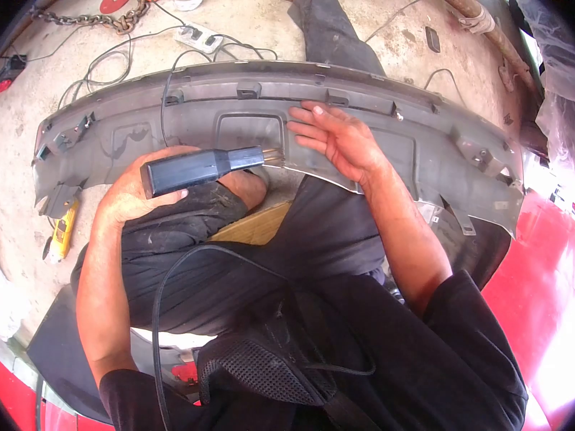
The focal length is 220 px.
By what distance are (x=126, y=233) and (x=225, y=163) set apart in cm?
24.2

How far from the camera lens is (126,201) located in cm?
21.8

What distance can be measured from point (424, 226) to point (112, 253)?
1.436 feet

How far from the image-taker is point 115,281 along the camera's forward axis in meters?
0.22

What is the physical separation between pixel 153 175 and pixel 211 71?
196 mm

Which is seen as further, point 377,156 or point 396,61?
point 396,61

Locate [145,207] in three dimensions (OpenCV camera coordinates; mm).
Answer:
(-180, -12, 238)

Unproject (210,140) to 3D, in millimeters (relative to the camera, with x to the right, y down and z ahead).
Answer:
(-134, -131, 351)

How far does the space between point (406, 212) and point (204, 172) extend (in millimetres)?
274

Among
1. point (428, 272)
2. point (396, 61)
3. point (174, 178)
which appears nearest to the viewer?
point (174, 178)

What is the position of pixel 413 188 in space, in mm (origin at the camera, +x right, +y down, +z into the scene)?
(236, -52, 360)

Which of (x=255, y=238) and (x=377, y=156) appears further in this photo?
(x=255, y=238)

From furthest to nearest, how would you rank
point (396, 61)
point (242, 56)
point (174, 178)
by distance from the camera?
point (396, 61) > point (242, 56) > point (174, 178)

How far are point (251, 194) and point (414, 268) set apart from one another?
0.37 metres

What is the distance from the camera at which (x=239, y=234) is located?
498 mm

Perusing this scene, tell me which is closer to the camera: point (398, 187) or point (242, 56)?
point (398, 187)

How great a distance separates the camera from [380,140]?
351mm

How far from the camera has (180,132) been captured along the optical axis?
342 millimetres

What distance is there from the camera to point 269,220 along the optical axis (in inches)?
20.17

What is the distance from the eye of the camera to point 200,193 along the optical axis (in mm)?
446

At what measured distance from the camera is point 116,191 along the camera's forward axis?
0.700 ft

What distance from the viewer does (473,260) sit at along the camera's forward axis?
73.4cm

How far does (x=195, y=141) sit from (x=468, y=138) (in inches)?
19.87
